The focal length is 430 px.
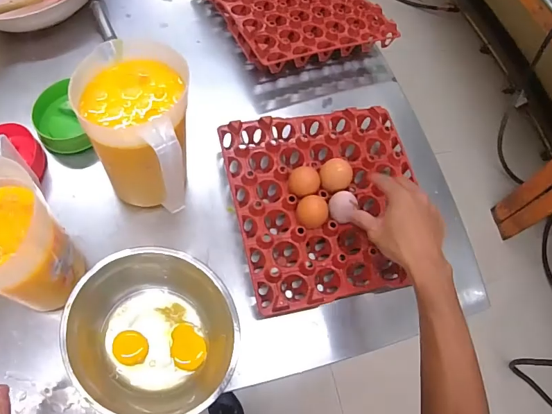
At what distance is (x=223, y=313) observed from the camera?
536 mm

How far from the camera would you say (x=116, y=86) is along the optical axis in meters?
0.466

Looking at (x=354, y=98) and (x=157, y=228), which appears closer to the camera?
(x=157, y=228)

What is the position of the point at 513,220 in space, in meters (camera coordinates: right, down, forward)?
(1.008, 0.028, 1.602)

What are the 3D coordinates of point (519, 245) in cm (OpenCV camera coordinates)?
(112.5, 14.3, 173.2)

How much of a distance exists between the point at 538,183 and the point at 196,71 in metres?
1.380

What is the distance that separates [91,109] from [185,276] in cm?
23.6

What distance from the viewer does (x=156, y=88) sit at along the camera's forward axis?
0.471m

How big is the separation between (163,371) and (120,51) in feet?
1.346

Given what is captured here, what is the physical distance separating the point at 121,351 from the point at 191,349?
3.74 inches

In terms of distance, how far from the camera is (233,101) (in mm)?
722

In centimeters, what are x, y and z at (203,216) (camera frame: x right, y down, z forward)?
(-10.5, 1.4, 61.3)

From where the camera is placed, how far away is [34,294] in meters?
0.416

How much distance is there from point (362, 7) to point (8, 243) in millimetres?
730

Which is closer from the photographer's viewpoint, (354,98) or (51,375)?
(51,375)

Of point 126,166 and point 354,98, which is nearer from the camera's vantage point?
point 126,166

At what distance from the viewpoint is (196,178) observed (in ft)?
2.122

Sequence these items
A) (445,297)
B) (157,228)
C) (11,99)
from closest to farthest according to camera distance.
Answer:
(445,297)
(157,228)
(11,99)

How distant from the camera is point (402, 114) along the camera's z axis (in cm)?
76.2

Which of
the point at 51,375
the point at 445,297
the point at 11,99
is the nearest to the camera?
the point at 445,297

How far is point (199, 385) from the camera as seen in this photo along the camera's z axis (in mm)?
522

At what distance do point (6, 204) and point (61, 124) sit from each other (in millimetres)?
273

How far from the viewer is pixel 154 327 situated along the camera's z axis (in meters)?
0.531
